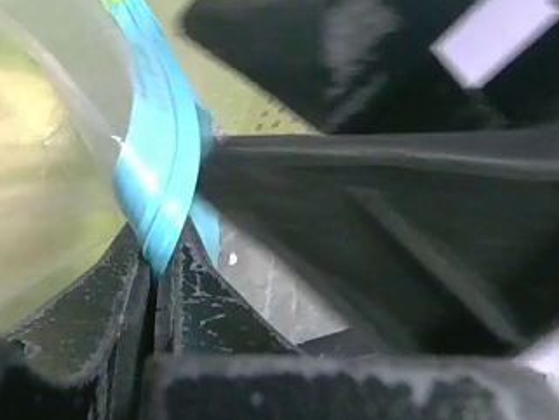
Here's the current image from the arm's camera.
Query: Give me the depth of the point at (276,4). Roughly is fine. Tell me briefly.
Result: 22 cm, roughly.
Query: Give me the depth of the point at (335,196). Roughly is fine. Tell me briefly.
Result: 14 cm, roughly.
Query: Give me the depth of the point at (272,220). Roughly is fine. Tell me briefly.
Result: 14 cm, roughly.
